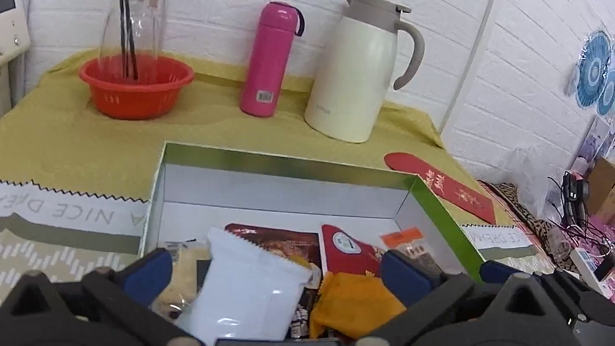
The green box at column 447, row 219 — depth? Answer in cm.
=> 29.6 cm
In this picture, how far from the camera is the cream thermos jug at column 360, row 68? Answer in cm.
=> 50.2 cm
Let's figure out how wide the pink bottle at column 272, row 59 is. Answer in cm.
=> 6.3 cm
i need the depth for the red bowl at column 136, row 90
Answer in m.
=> 0.383 m
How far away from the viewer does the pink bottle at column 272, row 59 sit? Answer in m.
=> 0.509 m
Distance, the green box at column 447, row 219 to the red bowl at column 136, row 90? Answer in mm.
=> 401 mm
